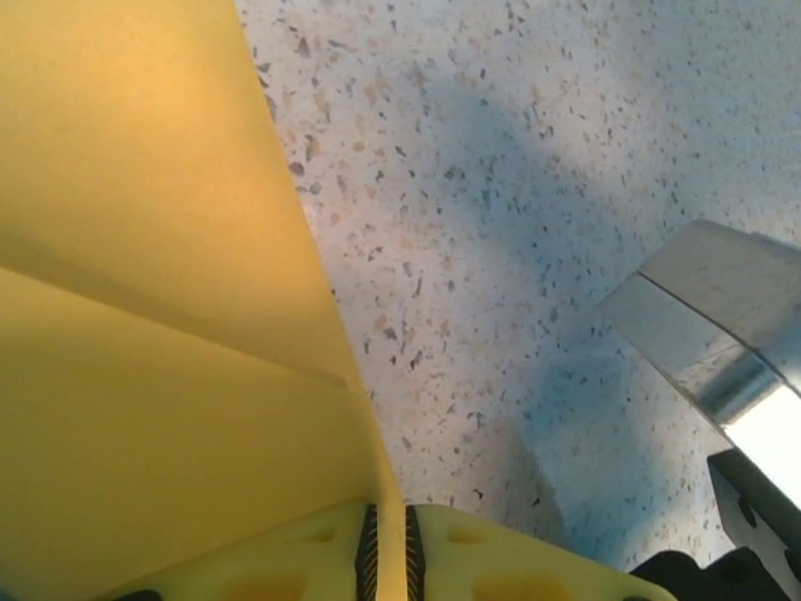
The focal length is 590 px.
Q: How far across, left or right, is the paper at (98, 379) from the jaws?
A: 0.034 metres to the left or so.
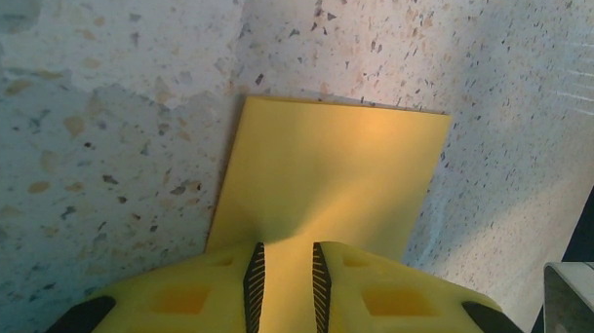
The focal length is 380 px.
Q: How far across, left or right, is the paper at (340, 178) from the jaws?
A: 0.015 metres to the right or so.
